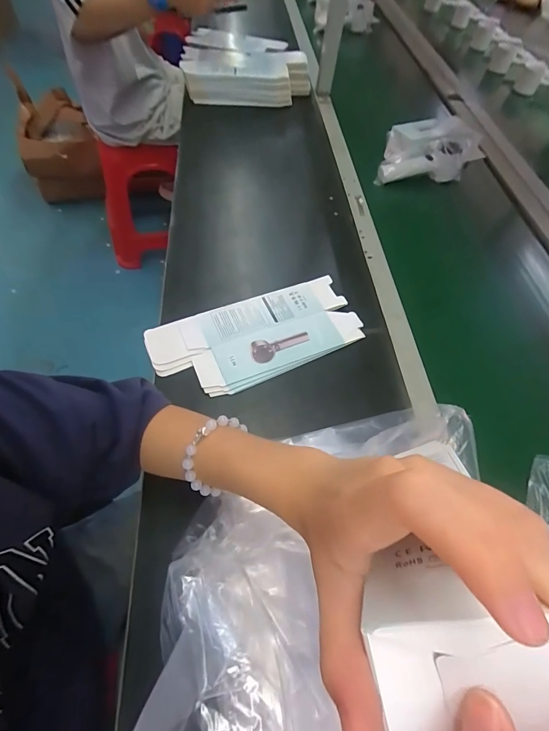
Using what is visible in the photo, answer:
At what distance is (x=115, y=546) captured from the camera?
48.3cm

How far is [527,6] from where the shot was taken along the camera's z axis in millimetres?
1406

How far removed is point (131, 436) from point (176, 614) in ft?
0.479

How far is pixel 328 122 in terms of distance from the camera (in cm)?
83.0

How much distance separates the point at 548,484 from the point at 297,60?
35.01 inches

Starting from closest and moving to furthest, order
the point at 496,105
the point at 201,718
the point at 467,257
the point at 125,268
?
the point at 201,718
the point at 467,257
the point at 496,105
the point at 125,268

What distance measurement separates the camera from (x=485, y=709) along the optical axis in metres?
0.116

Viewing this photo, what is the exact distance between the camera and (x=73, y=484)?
0.283 m

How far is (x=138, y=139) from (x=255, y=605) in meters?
1.195

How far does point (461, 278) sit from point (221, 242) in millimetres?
498

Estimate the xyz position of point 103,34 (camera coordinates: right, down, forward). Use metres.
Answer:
(-0.326, -0.633, 0.706)

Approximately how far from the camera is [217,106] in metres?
0.777

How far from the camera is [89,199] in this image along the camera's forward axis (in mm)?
1438

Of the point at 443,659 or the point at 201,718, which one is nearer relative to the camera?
the point at 443,659

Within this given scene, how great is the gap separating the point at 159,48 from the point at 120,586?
147.3cm

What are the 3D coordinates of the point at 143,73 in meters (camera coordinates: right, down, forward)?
(-0.357, -0.794, 1.007)

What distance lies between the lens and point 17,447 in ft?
0.778

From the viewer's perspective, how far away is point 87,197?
4.697 ft

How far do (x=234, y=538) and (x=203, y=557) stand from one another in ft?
0.100

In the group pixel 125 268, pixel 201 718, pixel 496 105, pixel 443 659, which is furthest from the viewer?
pixel 125 268

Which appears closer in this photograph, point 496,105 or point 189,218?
point 189,218

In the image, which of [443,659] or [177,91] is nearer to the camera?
[443,659]

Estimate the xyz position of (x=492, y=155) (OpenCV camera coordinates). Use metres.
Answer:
(0.439, -0.424, 0.745)
